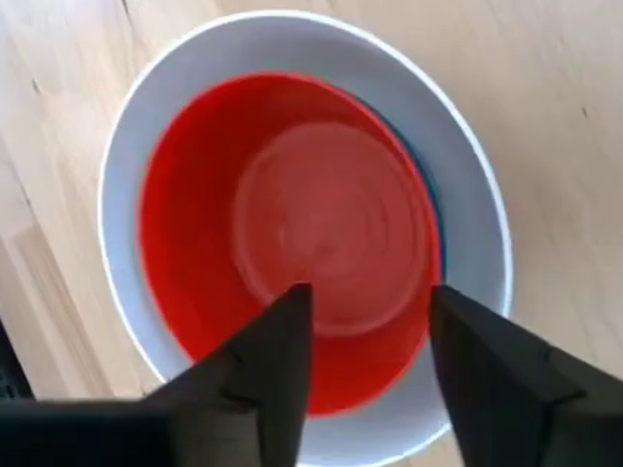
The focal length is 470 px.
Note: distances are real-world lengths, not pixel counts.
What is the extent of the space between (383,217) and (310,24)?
73 mm

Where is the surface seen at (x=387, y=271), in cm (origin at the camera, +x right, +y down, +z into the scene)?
(3.0, 1.5, 18.1)

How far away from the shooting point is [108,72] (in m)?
0.251

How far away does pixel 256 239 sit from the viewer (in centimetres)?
19.7

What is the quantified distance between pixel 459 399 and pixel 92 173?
0.249 meters

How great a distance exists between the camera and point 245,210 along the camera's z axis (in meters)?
0.194

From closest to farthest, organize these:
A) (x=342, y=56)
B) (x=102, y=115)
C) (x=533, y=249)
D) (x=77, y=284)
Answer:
(x=342, y=56) < (x=533, y=249) < (x=102, y=115) < (x=77, y=284)

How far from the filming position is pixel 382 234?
18.0cm

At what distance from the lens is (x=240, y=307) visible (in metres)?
0.192

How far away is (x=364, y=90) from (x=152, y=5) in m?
0.132

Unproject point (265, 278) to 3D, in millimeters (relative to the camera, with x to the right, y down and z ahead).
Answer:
(-19, 19, 197)

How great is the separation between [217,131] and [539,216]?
0.121 metres

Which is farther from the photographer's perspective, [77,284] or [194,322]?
[77,284]

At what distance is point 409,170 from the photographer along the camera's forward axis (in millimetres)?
162

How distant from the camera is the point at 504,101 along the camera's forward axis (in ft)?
0.547

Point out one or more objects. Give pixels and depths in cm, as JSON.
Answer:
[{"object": "red bowl", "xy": [306, 229], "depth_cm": 19.3}]

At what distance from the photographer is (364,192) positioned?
0.179 metres

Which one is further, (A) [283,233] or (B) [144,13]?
(B) [144,13]
